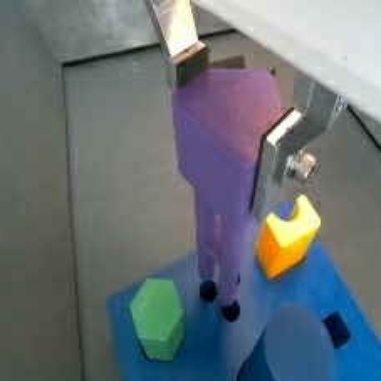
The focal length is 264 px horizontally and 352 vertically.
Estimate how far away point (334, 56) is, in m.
0.070
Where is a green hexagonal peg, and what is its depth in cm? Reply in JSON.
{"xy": [158, 316], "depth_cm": 20.3}
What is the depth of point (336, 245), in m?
0.360
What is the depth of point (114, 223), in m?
0.356
